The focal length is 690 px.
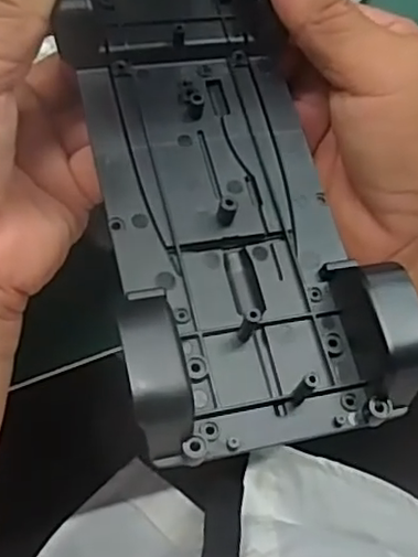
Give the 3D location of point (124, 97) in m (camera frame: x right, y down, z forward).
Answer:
(-0.027, -0.057, 0.222)

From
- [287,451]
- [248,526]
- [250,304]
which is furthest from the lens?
[287,451]

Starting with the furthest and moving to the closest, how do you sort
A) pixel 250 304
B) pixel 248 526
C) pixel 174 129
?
pixel 248 526 → pixel 174 129 → pixel 250 304

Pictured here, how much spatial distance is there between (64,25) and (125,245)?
74mm

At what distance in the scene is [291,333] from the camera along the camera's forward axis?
0.634ft

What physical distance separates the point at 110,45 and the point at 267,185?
0.222ft

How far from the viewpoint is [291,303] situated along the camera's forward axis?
0.197 meters

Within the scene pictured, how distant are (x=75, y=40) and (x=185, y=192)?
0.198ft

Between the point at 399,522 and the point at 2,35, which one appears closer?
the point at 2,35

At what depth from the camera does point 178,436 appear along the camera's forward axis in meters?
0.167

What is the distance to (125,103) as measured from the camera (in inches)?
8.72

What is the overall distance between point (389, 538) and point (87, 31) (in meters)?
0.391

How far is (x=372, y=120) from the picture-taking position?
21.9cm

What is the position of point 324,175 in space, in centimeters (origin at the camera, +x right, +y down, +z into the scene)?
(4.3, -3.8, 26.0)

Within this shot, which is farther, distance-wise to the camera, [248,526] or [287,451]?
[287,451]

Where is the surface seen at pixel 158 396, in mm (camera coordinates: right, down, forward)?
(-12, 27, 160)

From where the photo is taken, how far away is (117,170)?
209 mm

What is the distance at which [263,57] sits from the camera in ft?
0.775

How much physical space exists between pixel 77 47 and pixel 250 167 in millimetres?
66

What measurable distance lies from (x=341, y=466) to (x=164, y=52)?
342 mm

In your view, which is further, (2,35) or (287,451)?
(287,451)

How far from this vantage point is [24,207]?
23.3 cm

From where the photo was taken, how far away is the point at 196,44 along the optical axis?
0.232 m
